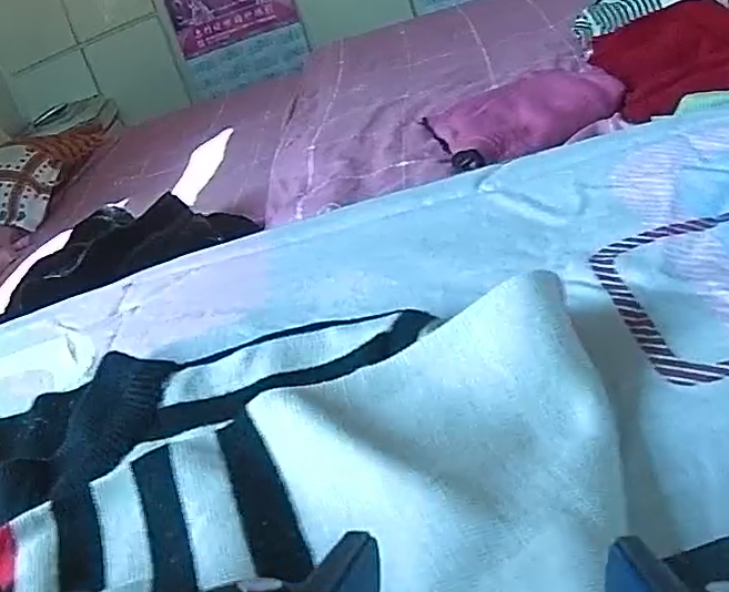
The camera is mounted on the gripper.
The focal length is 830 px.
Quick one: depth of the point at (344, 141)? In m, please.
1.23m
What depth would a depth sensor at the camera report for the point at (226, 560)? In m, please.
0.24m
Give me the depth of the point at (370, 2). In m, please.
2.38m
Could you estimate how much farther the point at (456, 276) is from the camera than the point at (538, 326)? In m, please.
0.09m
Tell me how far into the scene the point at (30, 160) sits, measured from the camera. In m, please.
1.73m
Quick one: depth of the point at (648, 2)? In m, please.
1.29m
